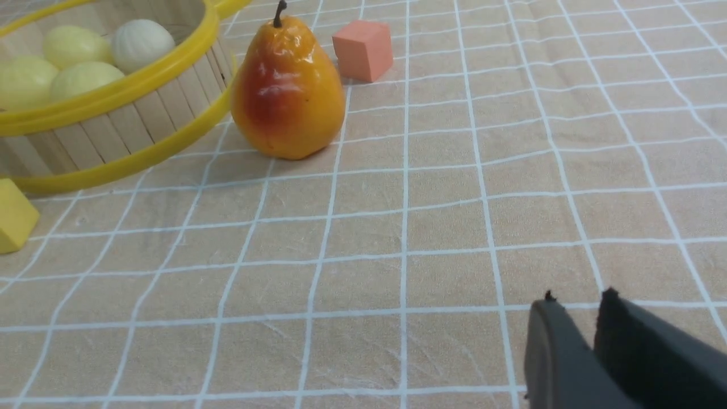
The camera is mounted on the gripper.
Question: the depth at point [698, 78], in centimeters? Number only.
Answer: 36.6

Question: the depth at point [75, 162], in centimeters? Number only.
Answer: 36.6

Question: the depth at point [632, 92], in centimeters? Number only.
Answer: 36.7

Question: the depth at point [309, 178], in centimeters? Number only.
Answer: 35.3

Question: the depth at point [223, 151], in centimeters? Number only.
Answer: 39.3

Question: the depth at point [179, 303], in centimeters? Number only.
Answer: 28.9

